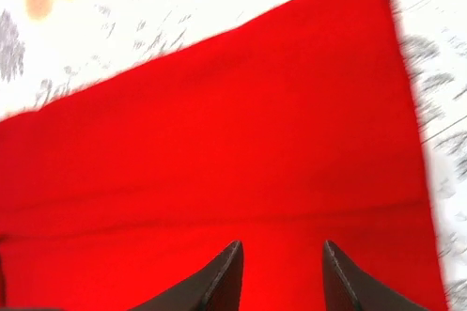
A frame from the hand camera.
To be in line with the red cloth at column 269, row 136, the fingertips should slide 0.9 cm to the left.
